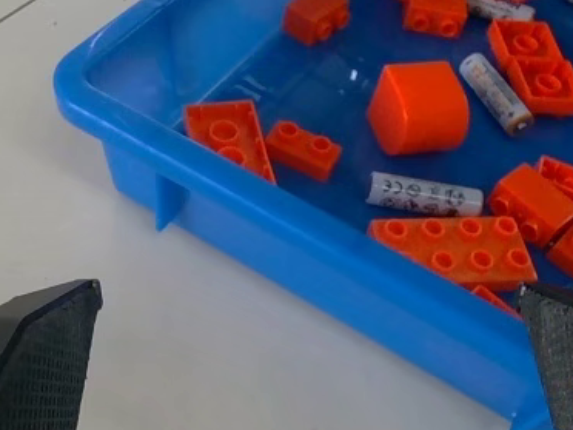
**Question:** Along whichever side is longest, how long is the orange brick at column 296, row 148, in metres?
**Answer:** close to 0.029 m

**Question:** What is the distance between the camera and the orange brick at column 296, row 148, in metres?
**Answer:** The orange brick at column 296, row 148 sits about 0.250 m away.

